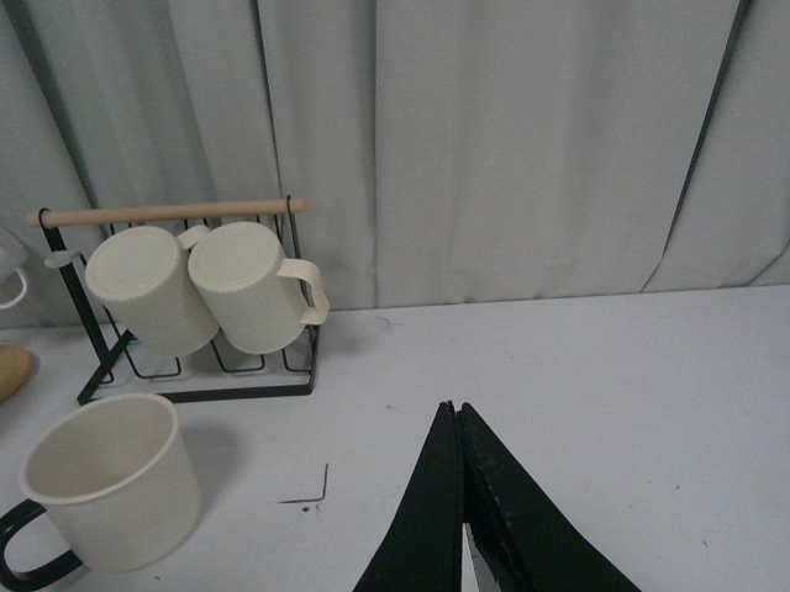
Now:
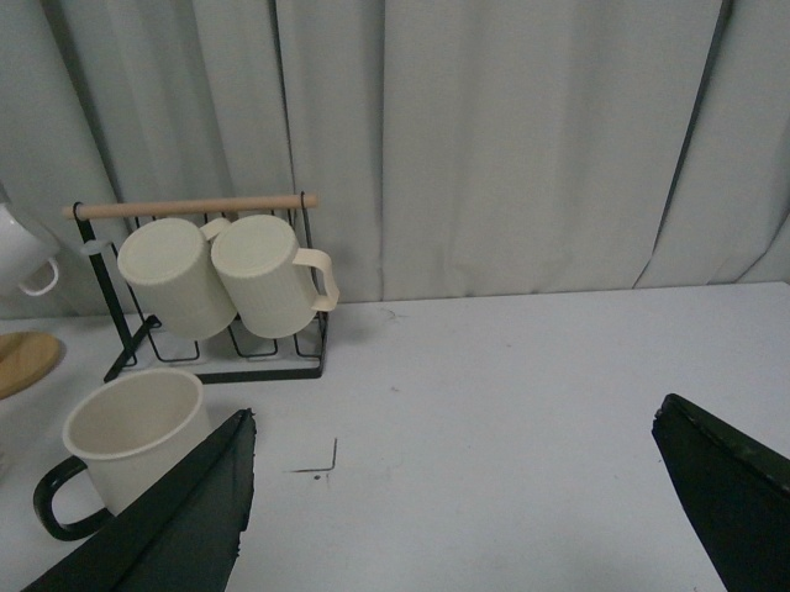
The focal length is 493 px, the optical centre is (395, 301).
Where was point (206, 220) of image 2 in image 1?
[186, 226]
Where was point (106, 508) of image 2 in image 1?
[72, 551]
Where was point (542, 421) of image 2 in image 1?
[549, 442]
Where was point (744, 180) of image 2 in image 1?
[761, 179]
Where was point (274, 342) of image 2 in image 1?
[261, 357]
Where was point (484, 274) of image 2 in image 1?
[484, 279]
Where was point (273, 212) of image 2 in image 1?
[258, 218]
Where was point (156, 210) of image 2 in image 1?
[130, 216]
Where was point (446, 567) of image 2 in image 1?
out of view
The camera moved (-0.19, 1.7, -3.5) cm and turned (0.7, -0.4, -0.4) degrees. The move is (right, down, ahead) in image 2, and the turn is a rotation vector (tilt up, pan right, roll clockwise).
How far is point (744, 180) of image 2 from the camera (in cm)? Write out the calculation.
Match in image 1: (761, 179)
Lens distortion: small
Without the rotation = (761, 179) rotated by (-0.7, 0.4, 0.4) degrees = (766, 187)
Shift in x = 766 - 744 = 22 px
Pixels from centre = 766 - 395 = 371 px
Depth = (focal length * move right - pixels from centre * move ahead) / shift = (493 * (-0.19) - 371 * (-3.5)) / 22 = (-93.67 - (-1298.5)) / 22 = 1204.83 / 22 = 54.8 cm
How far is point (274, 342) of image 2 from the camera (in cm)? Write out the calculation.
Match in image 1: (261, 357)
Lens distortion: small
Without the rotation = (261, 357) rotated by (-0.7, 0.4, 0.4) degrees = (264, 362)
Shift in y = 362 - 342 = 20 px
Pixels from centre = 362 - 301 = 61 px
Depth = (focal length * move down - pixels from centre * move ahead) / shift = (493 * 1.7 - 61 * (-3.5)) / 20 = (838.1 - (-213.5)) / 20 = 1051.6 / 20 = 52.6 cm
